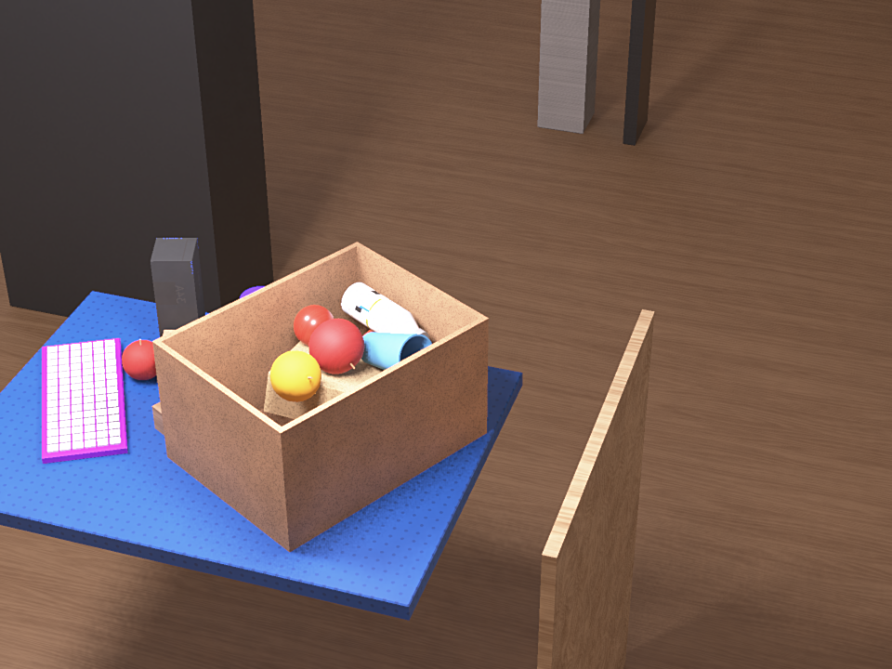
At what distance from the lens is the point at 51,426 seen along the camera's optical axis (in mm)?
2615

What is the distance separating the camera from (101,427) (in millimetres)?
2612

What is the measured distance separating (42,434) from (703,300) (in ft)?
6.33

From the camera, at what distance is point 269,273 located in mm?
4077

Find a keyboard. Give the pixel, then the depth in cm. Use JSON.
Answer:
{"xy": [83, 401], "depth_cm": 267.2}

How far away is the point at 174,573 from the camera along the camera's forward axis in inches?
128.69

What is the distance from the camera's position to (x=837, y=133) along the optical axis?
4744mm

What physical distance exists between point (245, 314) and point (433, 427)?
0.34 meters

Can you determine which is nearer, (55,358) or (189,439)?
(189,439)

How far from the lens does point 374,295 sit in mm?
2616

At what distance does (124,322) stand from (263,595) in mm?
657

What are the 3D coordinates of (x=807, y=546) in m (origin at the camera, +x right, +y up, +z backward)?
(0.724, -0.424, -3.327)

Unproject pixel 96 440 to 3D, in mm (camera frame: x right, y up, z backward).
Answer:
(-545, -166, -2590)

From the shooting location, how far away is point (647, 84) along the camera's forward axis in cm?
468.7

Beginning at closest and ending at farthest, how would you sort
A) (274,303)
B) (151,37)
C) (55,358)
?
(274,303)
(55,358)
(151,37)

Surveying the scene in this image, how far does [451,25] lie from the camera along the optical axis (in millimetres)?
5346

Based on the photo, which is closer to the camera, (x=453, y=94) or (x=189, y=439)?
(x=189, y=439)

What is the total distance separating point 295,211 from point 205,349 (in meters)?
1.91
